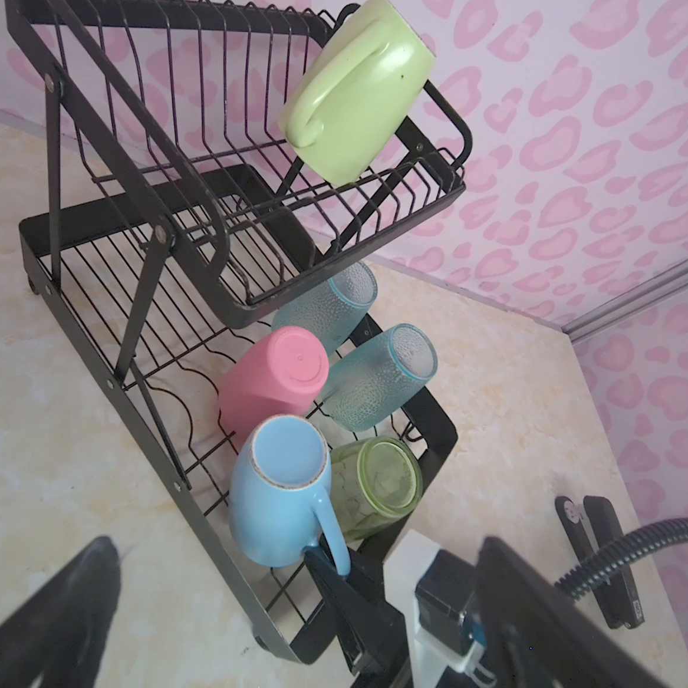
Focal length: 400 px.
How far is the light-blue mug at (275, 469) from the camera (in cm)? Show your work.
Actual size ≈ 10.9 cm
Edges: (266, 419), (293, 562)
Apparent size = √((293 − 266)² + (562 − 419)²) = 146 px
Distance from the camera = focal length × actual size / apparent size = 400 × 10.9 / 146 = 29.9 cm
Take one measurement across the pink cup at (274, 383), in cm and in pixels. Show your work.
Actual size ≈ 12.1 cm
Edges: (231, 431), (316, 338)
Apparent size = √((316 − 231)² + (431 − 338)²) = 126 px
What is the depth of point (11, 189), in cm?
42.4
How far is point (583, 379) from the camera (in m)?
0.767
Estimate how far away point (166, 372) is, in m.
0.389
